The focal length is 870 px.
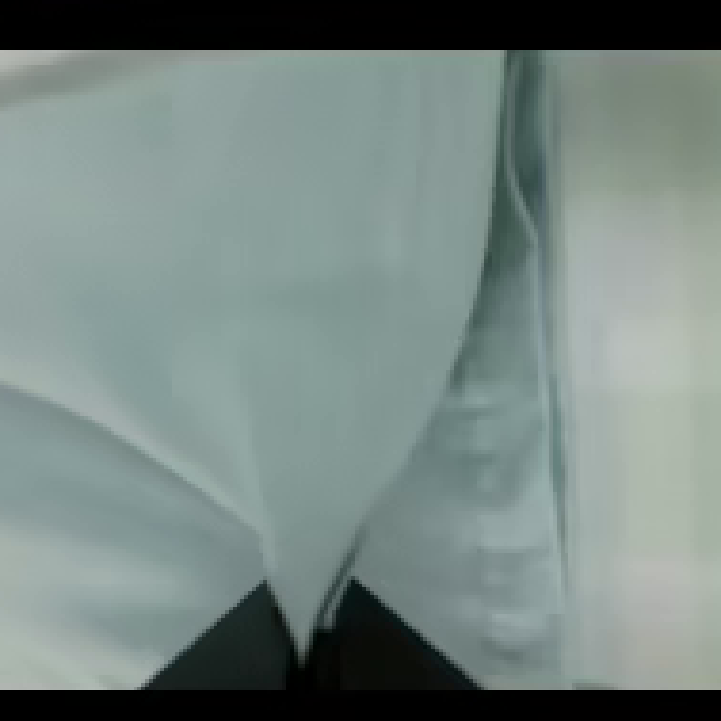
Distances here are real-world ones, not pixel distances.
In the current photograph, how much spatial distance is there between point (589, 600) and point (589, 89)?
0.395 feet

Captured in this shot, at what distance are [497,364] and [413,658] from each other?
0.285ft

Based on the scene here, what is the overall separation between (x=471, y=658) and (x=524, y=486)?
0.194 ft

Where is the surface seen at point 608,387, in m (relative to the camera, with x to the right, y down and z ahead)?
(0.055, 0.006, 0.198)

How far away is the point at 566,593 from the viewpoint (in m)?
0.221

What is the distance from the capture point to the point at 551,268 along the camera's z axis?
0.637ft

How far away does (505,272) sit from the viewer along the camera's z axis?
0.655ft

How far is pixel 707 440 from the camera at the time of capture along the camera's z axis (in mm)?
188

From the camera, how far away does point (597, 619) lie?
0.219 meters

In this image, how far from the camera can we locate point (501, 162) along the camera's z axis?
0.190 metres

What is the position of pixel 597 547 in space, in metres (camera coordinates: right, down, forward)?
(0.057, 0.045, 0.212)

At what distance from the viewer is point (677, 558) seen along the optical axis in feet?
0.655

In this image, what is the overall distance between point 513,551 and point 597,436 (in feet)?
0.136

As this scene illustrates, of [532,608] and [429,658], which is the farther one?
[532,608]

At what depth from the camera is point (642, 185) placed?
178mm

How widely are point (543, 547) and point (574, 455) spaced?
28mm

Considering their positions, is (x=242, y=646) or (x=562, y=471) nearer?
(x=242, y=646)

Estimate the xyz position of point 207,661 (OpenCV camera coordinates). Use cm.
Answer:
(-2.4, 4.8, 13.5)

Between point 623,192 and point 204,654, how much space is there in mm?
120

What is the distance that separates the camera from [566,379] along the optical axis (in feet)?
0.662
